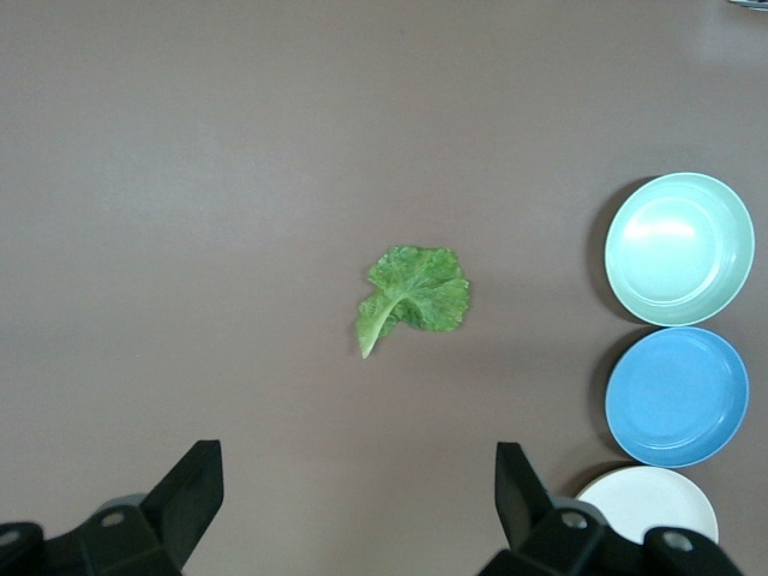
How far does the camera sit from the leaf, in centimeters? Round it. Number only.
60
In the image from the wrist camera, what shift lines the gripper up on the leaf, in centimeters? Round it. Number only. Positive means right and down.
(5, -3)
